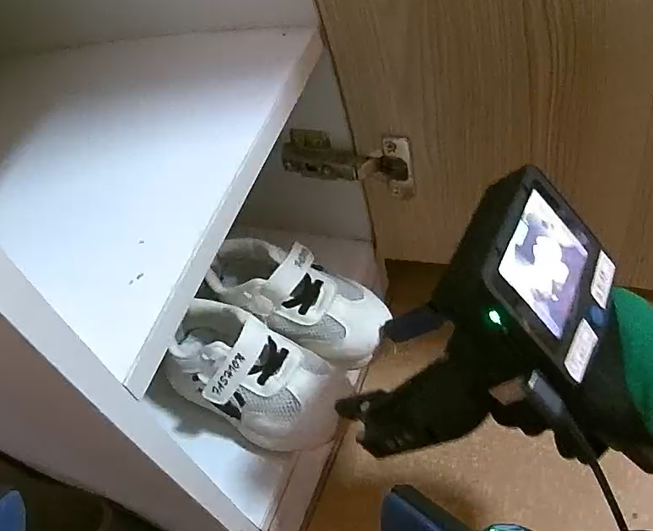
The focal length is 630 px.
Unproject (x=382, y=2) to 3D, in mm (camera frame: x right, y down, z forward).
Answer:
(38, -154, 352)

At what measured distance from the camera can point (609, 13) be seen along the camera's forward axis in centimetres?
31.1

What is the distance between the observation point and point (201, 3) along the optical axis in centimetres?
38.2

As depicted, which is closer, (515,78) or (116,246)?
(116,246)

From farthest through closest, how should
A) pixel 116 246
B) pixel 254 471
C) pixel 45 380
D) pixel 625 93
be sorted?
pixel 254 471, pixel 625 93, pixel 116 246, pixel 45 380

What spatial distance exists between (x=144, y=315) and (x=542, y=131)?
0.279 metres

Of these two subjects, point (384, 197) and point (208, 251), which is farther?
point (384, 197)

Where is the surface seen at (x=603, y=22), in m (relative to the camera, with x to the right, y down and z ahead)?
(0.160, -0.138, 0.317)

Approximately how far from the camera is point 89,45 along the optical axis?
0.431m

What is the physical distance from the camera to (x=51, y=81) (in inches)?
16.15

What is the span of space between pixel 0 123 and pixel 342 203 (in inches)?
10.42

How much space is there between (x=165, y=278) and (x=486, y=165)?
255 millimetres

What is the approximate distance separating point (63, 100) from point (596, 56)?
0.335 m

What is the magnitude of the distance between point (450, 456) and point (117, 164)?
0.352 meters

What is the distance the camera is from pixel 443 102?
1.319 ft

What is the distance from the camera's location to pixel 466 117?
407mm

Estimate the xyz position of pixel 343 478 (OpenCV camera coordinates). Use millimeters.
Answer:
(18, 175, 509)

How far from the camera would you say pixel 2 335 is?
0.190m

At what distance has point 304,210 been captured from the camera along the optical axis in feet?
1.710

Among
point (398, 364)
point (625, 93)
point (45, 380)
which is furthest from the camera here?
point (398, 364)

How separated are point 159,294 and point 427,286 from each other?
0.379 metres

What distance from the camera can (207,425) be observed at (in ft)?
1.458
